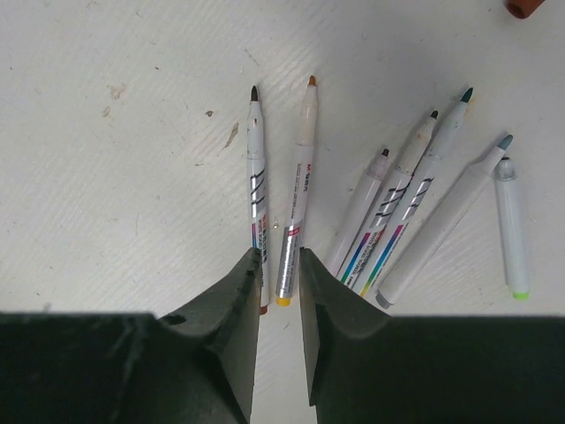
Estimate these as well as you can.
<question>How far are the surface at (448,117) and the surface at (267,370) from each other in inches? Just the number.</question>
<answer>7.9</answer>
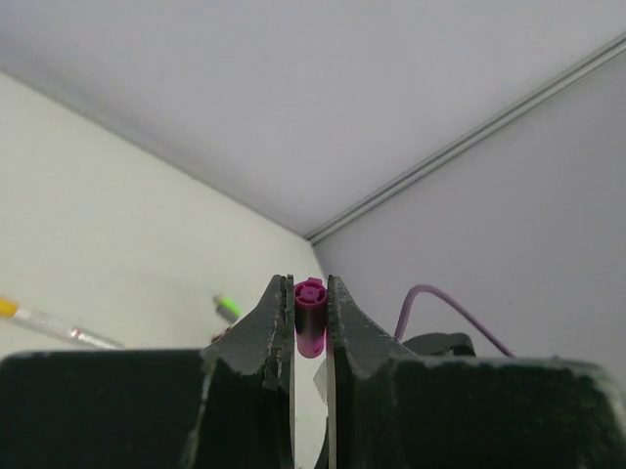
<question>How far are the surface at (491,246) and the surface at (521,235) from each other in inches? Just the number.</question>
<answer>2.4</answer>
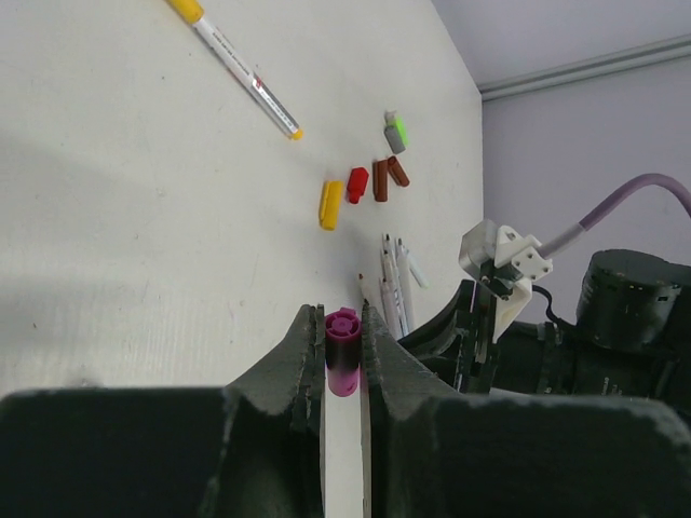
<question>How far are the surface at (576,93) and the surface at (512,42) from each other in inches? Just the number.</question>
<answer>7.0</answer>
